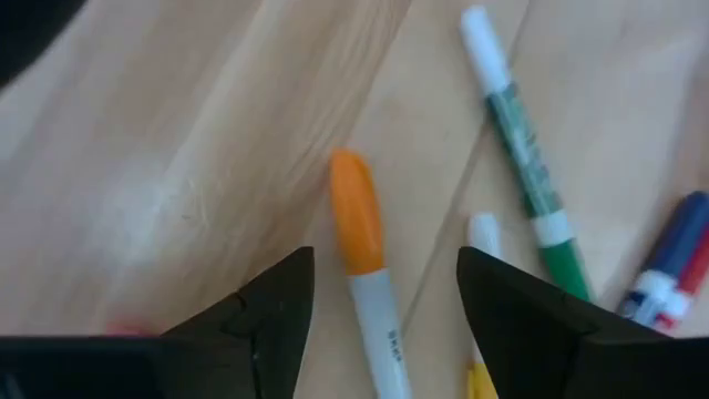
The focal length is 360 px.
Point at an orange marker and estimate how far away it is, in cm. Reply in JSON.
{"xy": [356, 206], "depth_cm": 11.1}
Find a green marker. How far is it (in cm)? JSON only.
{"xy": [555, 237], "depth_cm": 13.0}
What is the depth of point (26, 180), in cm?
9.4
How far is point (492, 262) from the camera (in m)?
0.093
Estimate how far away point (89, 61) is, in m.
0.100
